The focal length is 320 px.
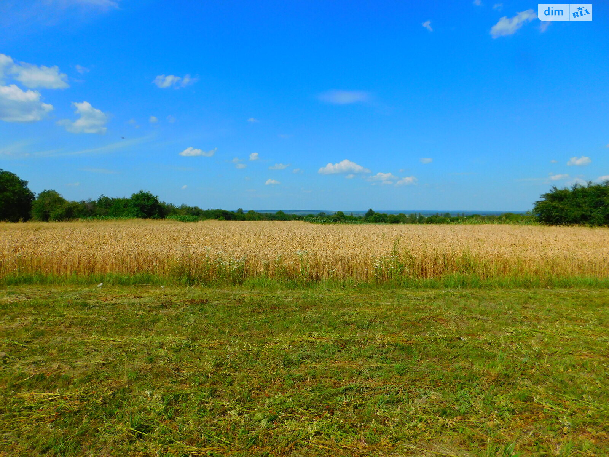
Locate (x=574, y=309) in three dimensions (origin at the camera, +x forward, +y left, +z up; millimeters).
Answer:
(6699, -5712, -1705)

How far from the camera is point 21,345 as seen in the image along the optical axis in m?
4.50

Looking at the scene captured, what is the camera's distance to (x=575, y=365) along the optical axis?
415 cm

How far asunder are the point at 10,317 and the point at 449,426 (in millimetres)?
7110

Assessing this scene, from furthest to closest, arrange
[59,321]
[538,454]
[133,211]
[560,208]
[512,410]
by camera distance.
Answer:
[133,211]
[560,208]
[59,321]
[512,410]
[538,454]

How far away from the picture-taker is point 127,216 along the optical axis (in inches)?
1625

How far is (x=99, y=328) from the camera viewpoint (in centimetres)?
521

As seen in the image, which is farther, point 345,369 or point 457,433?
point 345,369

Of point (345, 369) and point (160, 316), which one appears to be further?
point (160, 316)

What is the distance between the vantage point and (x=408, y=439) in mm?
2787

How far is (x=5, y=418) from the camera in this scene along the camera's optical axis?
2.95 metres

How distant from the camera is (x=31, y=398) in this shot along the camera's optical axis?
3262mm

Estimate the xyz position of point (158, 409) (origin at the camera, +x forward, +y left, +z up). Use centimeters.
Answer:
(308, 142, -177)

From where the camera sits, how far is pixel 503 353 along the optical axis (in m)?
4.43

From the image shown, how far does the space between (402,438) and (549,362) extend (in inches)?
111

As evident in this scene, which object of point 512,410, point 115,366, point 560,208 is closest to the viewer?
point 512,410

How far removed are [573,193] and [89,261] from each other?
3798 cm

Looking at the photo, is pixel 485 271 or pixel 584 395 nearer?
pixel 584 395

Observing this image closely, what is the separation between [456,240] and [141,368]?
1178cm

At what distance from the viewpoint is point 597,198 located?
89.7 ft

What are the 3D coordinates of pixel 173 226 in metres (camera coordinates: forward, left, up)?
(27.23, 11.26, 0.21)

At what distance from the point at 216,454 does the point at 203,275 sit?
656 cm

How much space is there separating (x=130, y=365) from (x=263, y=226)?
23720 millimetres
